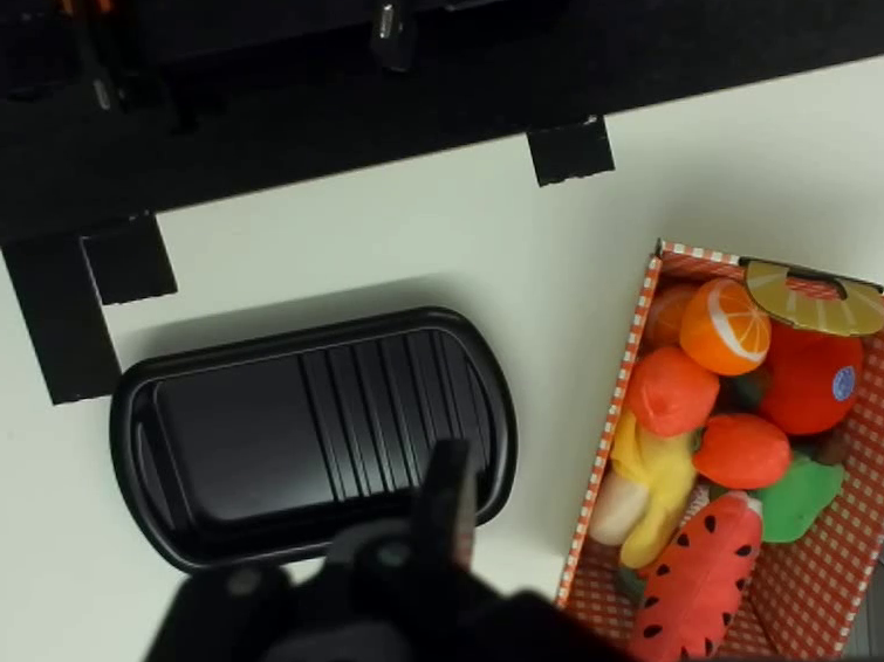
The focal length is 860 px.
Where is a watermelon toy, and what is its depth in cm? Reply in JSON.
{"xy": [700, 574], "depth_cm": 51.1}
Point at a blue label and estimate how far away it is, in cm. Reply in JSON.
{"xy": [845, 372], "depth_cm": 48.9}
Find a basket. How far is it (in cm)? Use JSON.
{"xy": [809, 580], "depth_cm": 55.5}
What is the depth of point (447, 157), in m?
0.54
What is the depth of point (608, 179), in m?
0.54
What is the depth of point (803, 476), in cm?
52.0
